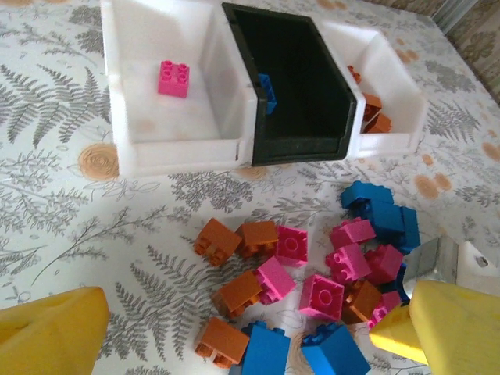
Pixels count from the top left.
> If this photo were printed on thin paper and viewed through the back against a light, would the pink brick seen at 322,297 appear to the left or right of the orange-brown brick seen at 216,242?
left
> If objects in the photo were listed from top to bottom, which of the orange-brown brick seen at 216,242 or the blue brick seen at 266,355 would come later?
the blue brick
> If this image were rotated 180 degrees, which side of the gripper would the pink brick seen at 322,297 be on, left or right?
left
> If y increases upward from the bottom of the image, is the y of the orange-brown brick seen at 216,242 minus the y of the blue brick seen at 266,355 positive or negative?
positive
